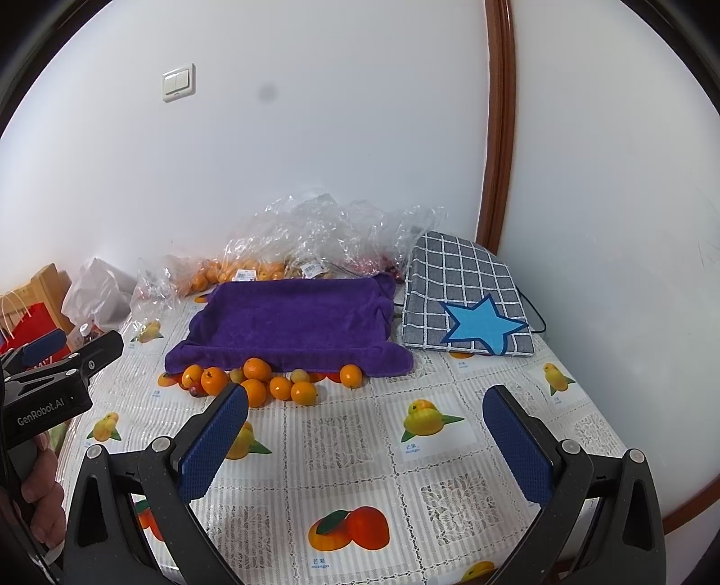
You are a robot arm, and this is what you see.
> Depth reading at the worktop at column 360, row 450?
That's 29.9 cm.
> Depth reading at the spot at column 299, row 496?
That's 24.6 cm.
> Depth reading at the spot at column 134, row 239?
That's 58.3 cm.
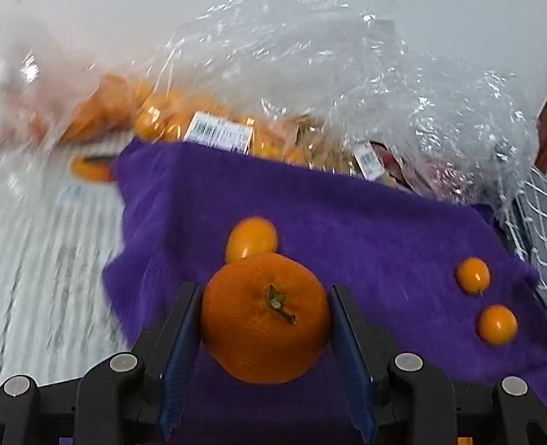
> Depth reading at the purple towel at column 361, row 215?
That's 33.0 cm.
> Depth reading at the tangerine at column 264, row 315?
That's 10.0 cm.
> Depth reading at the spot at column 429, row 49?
That's 44.5 cm.
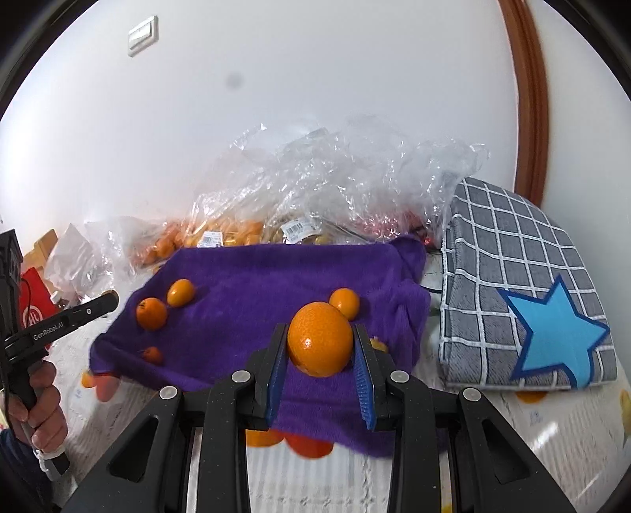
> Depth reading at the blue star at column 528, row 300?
That's 19.2 cm.
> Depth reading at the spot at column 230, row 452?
That's 4.4 cm.
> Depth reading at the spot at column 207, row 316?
That's 26.7 cm.
